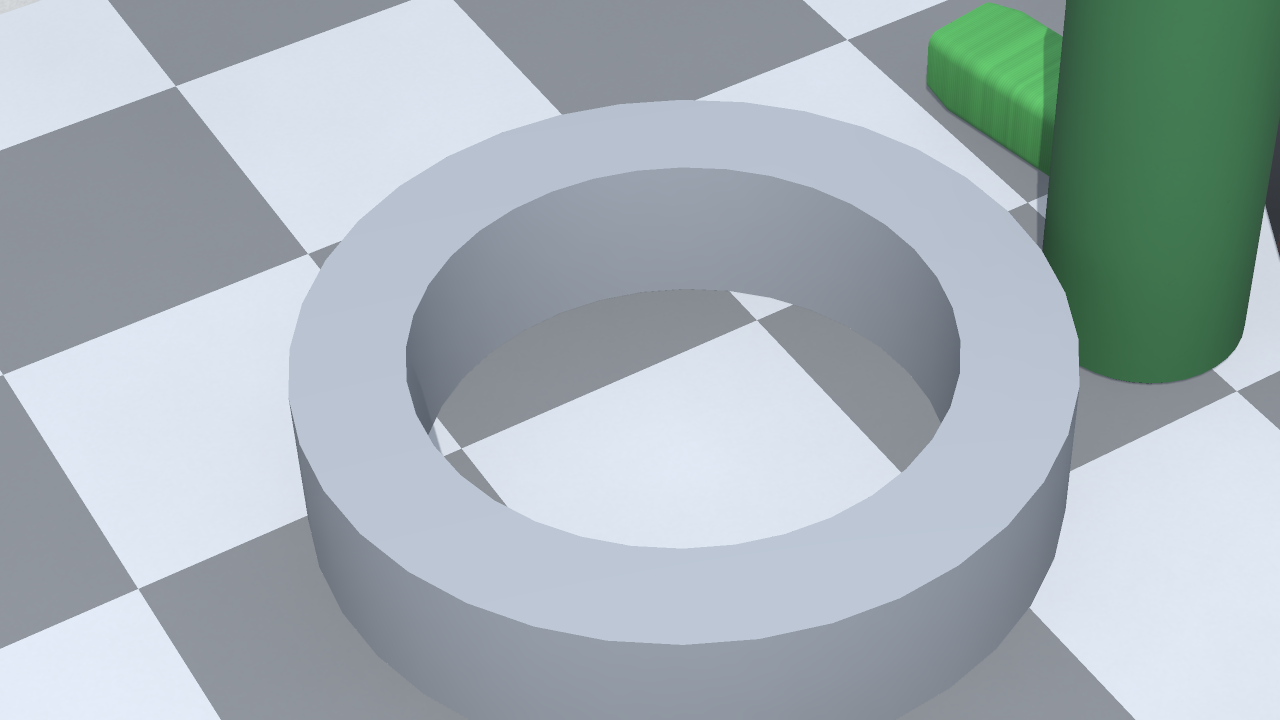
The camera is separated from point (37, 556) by 15.2 inches.
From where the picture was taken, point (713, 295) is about 16.6 inches away.
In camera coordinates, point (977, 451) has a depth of 14.3 inches.
